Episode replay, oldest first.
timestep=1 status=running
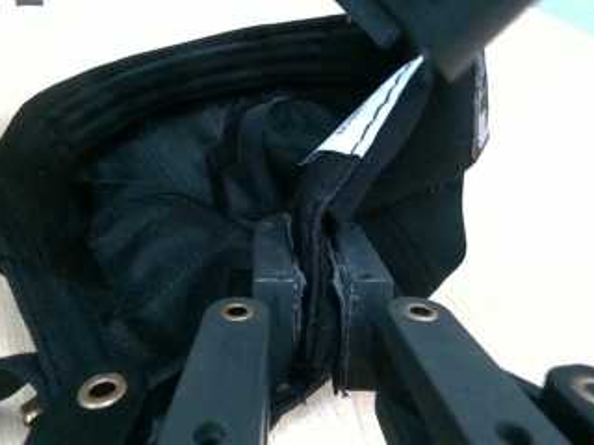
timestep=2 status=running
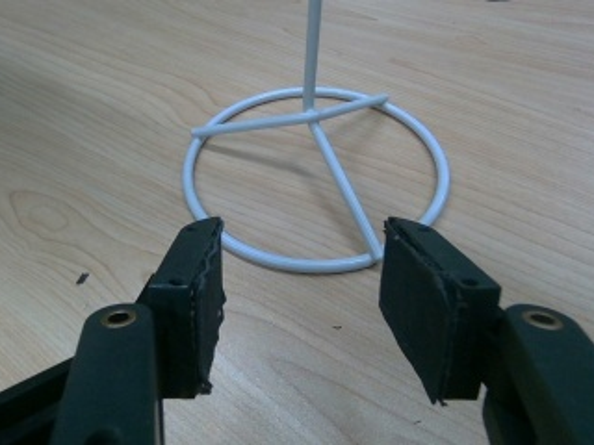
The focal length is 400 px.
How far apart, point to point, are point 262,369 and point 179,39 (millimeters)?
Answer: 265
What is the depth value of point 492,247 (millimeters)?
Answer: 181
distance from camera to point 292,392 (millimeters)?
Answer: 140
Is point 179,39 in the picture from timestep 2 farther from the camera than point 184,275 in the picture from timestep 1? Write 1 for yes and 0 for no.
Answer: 1
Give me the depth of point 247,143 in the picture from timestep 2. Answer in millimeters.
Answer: 225
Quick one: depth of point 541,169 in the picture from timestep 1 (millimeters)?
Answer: 276
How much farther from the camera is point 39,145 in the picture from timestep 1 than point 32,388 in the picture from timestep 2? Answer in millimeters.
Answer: 88
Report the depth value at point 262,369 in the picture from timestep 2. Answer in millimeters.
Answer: 145
